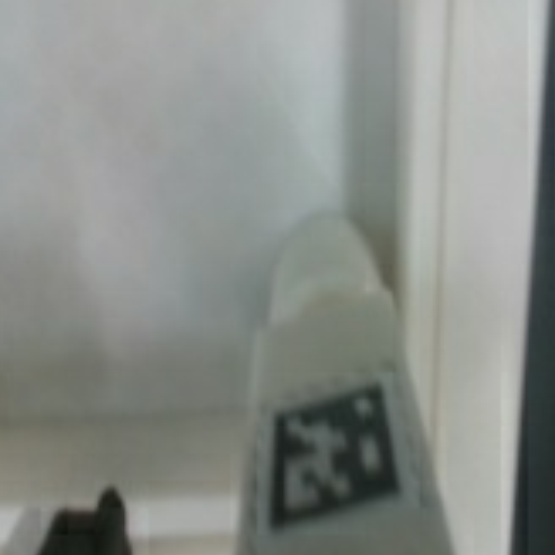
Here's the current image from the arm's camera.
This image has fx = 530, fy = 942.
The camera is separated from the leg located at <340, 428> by 9.1 centimeters.
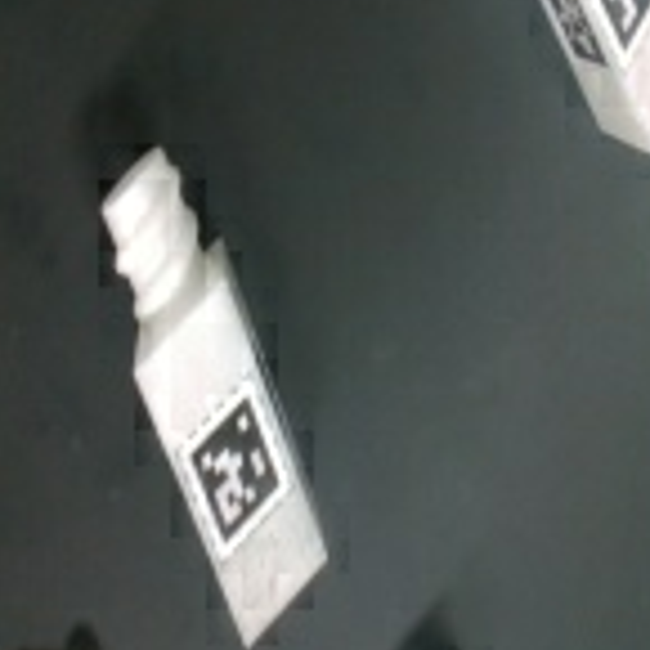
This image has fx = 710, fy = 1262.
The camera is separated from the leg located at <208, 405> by 20.8 centimeters.
